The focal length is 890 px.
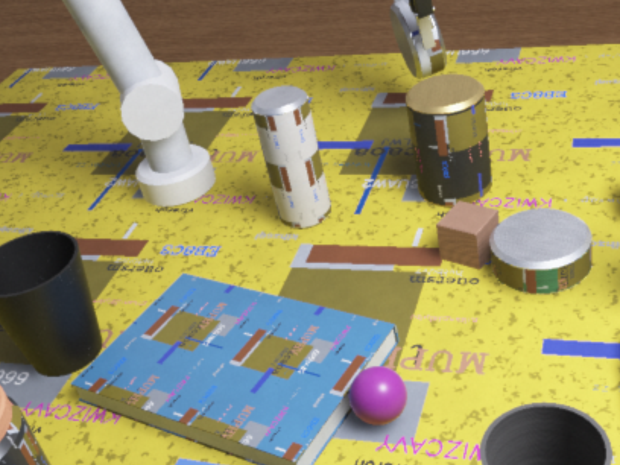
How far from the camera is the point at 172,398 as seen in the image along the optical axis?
2.275 feet

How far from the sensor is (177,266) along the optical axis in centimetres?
87.6

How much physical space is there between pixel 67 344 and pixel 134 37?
0.315m

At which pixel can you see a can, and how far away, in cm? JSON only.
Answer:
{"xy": [414, 43], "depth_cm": 92.2}

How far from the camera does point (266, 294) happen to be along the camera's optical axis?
30.66 inches

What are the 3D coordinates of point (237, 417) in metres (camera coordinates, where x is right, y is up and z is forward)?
(-0.054, -0.137, 0.663)

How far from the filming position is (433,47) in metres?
0.926

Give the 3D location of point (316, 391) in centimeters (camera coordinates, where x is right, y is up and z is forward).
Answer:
(0.5, -11.9, 66.9)

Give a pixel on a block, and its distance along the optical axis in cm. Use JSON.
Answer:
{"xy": [467, 234], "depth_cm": 76.4}

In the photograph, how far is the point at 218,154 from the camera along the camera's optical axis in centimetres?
104.8

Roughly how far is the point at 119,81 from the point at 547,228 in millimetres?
444

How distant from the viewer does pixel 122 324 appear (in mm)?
817

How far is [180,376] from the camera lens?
71.3 cm

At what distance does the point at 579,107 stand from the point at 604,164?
124 mm

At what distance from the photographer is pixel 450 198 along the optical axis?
2.809 ft
